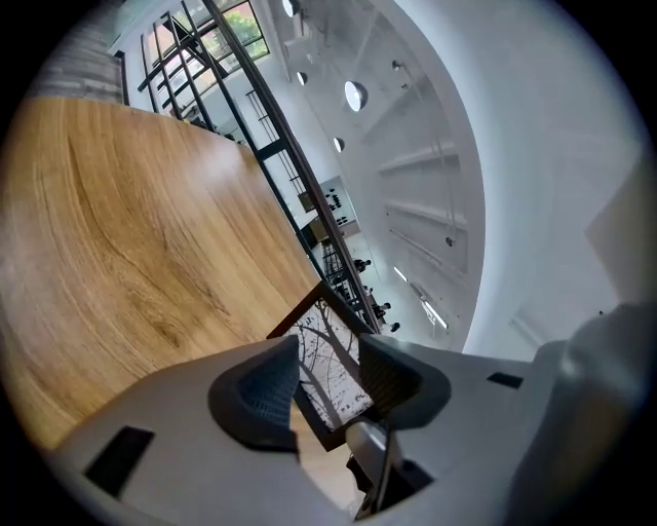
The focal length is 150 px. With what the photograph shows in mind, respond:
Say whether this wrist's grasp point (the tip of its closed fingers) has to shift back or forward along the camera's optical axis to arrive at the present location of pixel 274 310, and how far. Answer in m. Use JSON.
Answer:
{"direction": "forward", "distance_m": 0.254}

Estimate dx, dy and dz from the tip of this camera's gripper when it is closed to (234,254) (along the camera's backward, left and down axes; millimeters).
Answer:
(-191, 210, -69)

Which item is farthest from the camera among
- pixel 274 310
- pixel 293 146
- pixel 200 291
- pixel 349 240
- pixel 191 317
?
pixel 349 240

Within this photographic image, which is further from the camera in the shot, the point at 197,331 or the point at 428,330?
the point at 428,330

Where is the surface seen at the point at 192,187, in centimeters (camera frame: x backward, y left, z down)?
(-22.7, 26.6, -14.4)

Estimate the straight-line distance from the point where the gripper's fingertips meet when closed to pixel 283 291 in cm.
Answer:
37.6

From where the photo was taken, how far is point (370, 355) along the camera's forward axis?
3.16 inches

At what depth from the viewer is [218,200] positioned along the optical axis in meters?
0.298

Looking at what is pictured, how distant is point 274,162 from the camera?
4.629 meters

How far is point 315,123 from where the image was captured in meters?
4.363

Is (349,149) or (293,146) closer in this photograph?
(293,146)

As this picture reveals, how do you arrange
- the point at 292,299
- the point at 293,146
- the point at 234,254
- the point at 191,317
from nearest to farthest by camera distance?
the point at 191,317 < the point at 234,254 < the point at 292,299 < the point at 293,146

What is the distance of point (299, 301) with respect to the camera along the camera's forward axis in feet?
1.733

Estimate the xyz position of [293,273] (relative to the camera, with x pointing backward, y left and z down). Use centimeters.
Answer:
(-57.9, 13.7, 4.7)

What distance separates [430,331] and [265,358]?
20.043 feet

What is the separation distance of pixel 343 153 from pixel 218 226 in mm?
5832

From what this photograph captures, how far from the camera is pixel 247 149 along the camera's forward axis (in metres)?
0.576

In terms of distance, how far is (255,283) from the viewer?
0.334m

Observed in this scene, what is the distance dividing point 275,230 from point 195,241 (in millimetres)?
375

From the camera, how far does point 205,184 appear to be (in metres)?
0.268

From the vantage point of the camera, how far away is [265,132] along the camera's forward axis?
12.595ft

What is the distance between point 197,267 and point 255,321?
149mm

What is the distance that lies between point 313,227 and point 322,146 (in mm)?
3032

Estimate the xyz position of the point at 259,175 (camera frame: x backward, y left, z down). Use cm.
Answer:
(-61.3, 31.6, -39.0)

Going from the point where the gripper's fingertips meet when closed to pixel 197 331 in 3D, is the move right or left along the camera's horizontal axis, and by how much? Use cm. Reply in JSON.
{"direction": "left", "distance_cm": 18.4}

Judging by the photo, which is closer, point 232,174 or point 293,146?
point 232,174
